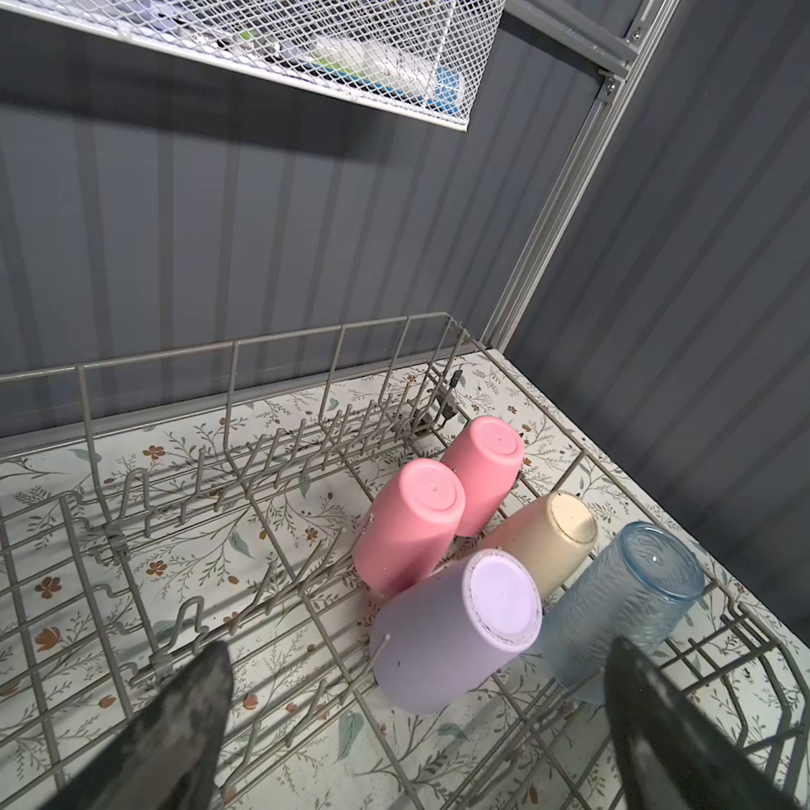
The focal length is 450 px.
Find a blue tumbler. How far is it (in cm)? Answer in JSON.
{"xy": [640, 586], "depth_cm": 33.0}
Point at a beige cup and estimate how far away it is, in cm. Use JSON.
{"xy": [545, 535], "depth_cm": 38.5}
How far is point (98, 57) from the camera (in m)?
0.33
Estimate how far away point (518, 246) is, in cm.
79.3
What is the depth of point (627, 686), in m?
0.08
